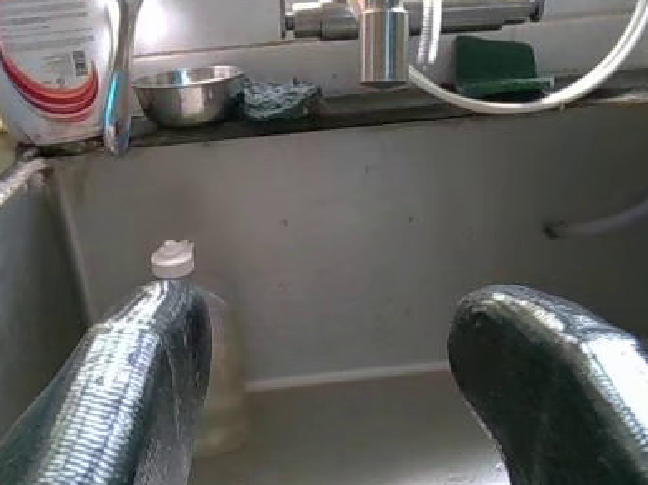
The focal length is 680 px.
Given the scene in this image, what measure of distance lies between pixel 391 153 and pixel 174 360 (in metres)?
0.45

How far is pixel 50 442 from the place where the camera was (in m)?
0.06

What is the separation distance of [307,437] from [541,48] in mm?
364

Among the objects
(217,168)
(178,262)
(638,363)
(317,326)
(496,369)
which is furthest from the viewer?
(317,326)

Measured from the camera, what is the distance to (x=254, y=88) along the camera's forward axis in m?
0.50

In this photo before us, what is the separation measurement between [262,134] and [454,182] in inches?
6.16

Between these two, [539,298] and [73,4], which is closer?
[539,298]

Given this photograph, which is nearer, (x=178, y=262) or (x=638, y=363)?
(x=638, y=363)

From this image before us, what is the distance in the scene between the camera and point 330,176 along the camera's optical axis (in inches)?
20.09

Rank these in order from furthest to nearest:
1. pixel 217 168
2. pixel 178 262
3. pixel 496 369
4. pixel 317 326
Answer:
1. pixel 317 326
2. pixel 217 168
3. pixel 178 262
4. pixel 496 369

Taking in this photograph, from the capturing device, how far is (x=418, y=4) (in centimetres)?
46.5

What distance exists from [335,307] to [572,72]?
0.27 meters

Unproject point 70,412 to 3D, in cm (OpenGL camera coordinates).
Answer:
(-2.4, -1.6, -6.0)

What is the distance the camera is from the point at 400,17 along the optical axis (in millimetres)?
298

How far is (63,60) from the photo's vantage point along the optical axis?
45.4 cm

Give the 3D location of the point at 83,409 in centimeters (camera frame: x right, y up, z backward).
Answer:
(-2.3, -1.6, -6.1)

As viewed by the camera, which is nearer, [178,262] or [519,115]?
[178,262]

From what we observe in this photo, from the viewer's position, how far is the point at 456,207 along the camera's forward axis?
1.748 ft

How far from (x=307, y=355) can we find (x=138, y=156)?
217mm

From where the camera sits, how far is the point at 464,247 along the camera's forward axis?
0.55 meters

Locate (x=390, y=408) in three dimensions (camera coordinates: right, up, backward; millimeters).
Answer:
(54, -137, -543)

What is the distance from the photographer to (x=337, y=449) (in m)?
0.50

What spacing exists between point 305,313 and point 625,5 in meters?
0.35
